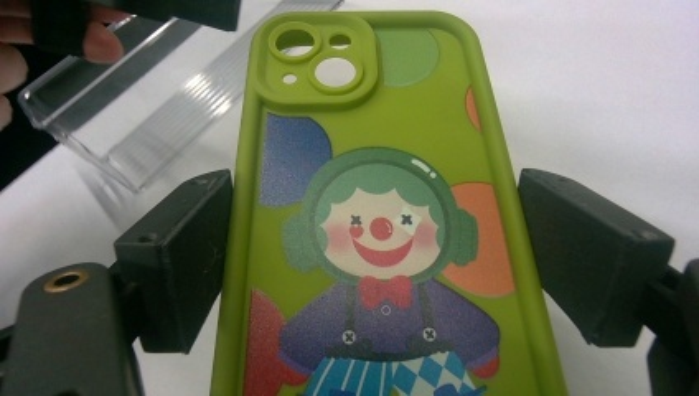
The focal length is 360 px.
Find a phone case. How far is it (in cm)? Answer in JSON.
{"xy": [381, 301], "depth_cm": 7.6}
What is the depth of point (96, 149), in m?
0.324
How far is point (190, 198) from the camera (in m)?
0.075
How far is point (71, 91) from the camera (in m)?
0.278
